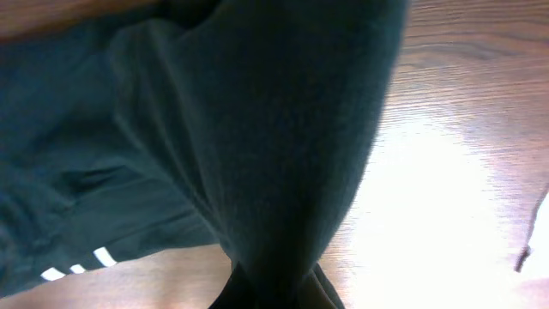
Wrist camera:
| distance between the point at column 90, row 251 and the point at column 102, row 41 (cm) | 21.1 |
| dist the point at column 451, row 24 to the point at column 340, row 240 (cm) | 19.9 |
| viewer distance to the point at column 377, row 91 (cm) | 20.4 |
| camera depth of the point at column 226, row 41 (cm) | 19.0 |
